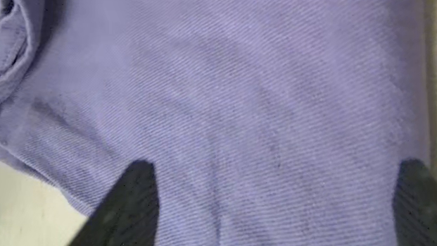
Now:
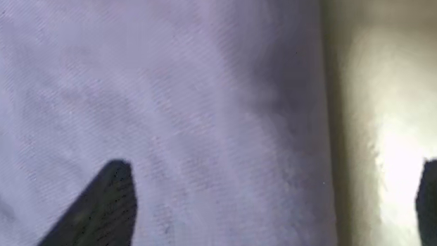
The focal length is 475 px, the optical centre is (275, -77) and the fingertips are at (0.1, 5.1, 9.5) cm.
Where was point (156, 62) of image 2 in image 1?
[269, 4]
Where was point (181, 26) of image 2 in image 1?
out of view
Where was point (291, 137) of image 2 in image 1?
[399, 47]
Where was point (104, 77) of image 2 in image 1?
[215, 24]
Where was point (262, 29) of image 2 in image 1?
out of view
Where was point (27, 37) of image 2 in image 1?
out of view
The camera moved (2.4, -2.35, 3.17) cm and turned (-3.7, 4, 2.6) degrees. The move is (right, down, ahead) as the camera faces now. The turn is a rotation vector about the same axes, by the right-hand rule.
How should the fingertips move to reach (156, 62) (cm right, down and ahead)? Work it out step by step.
Same point in image 1: (269, 4)
Lens distortion: small
With the camera's turn undone = (269, 4) rotated by (3.7, -4, -2.6) degrees = (239, -26)
Shift in y = -26 − 62 = -88 px
Pixels from centre = -26 − (-77) = 51 px
Depth = (focal length × move down − pixels from centre × move ahead) ÷ shift = (475 × (-2.35) − 51 × 3.17) ÷ (-88) = (-1116.25 − 161.67) ÷ (-88) = -1277.92 ÷ (-88) = 14.5 cm
Right of the camera ≈ -3.6 cm
Down from the camera ≈ 4.0 cm
Offset = (right, down, depth) − fingertips = (-3.6, 4.0, 14.5) − (0.1, 5.1, 9.5) = (-3.7, -1.1, 5.0) cm
If I closed now, would that point be between the fingertips? no
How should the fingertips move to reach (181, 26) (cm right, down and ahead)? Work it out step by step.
Same point in image 1: out of view, so can't triangulate
Depth ≈ 13.5 cm
Right of the camera ≈ -2.7 cm
Down from the camera ≈ 2.7 cm
Offset = (right, down, depth) − fingertips = (-2.7, 2.7, 13.5) − (0.1, 5.1, 9.5) = (-2.8, -2.4, 4.0) cm
If I closed now, would that point be between the fingertips? no
